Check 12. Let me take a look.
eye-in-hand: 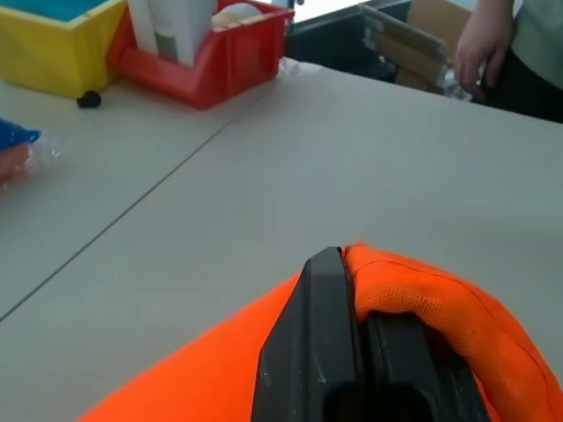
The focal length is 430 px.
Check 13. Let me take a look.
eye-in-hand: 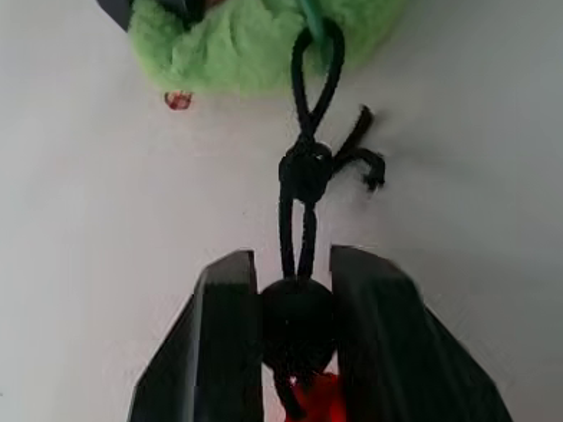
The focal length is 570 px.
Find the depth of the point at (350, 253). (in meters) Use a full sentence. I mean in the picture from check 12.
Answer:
In camera coordinates, the point at (350, 253) has a depth of 0.088 metres.
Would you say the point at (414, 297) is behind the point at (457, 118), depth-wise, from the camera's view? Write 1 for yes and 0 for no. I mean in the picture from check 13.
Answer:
0
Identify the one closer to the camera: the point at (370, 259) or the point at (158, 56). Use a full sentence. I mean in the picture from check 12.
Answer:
Depth-wise, of the point at (370, 259) and the point at (158, 56), the nearer is the point at (370, 259).
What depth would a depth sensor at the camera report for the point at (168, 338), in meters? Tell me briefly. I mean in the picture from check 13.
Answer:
The point at (168, 338) is at a depth of 0.077 metres.
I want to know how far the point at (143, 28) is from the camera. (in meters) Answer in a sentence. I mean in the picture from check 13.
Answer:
The distance from the camera to the point at (143, 28) comes out to 0.121 metres.
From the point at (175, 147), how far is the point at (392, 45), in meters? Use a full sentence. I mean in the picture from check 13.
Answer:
The distance separating the point at (175, 147) and the point at (392, 45) is roughly 0.053 metres.
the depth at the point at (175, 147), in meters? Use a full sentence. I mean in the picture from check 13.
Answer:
The camera sees the point at (175, 147) at a depth of 0.132 metres.
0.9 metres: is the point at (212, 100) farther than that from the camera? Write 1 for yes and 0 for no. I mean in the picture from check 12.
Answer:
0
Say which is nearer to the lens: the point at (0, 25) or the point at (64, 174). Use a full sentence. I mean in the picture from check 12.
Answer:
Of the point at (0, 25) and the point at (64, 174), the shallower in depth is the point at (64, 174).
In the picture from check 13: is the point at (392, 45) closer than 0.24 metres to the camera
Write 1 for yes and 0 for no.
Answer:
1
